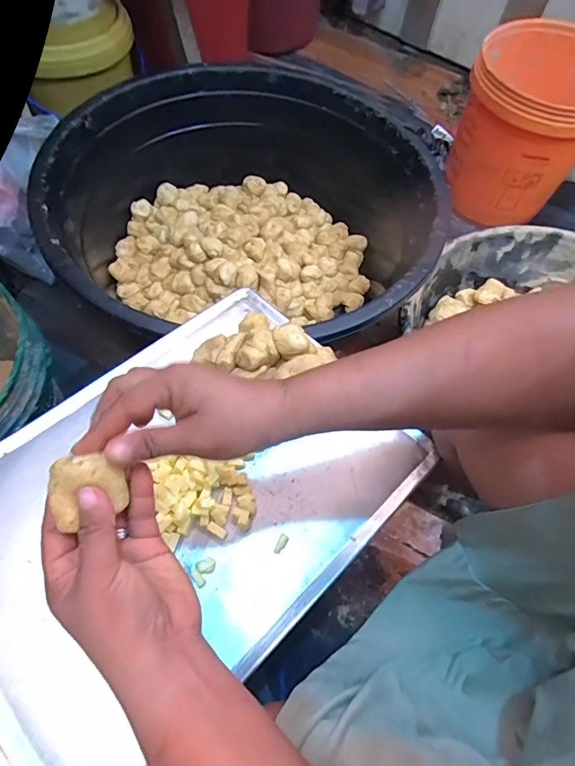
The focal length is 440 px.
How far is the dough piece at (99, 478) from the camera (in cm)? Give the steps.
Edge pixels: (47, 493), (129, 493)
Real span ≈ 5.1 cm
Span in the image = 129 − 47 = 82 px
Depth = focal length × real span / span in the image = 440 × 5.1 / 82 = 27.4 cm
